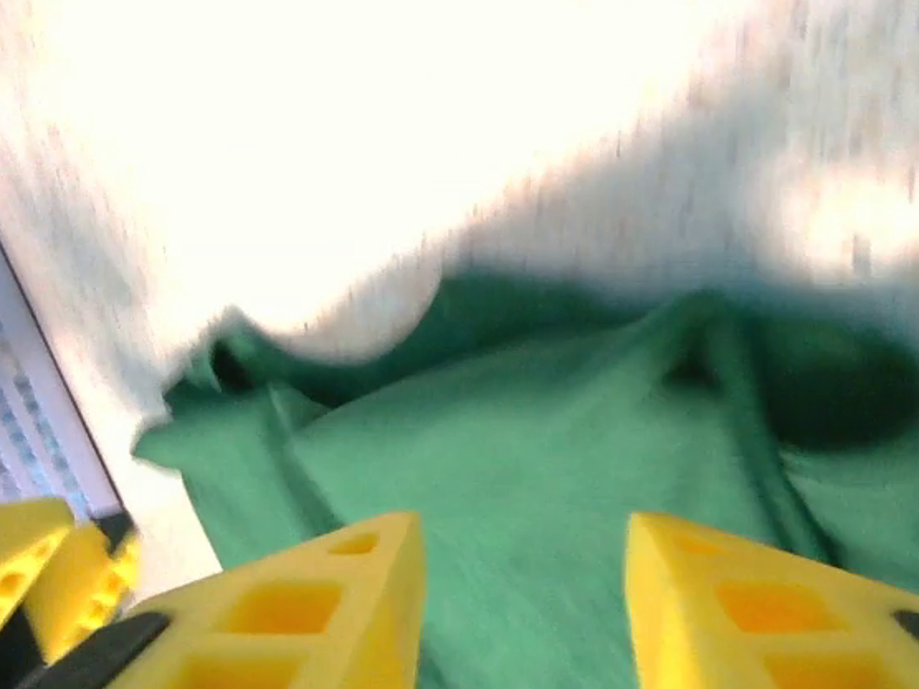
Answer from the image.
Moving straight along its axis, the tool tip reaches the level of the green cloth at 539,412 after 5.3cm.
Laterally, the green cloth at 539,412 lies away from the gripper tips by 0.4cm to the right.
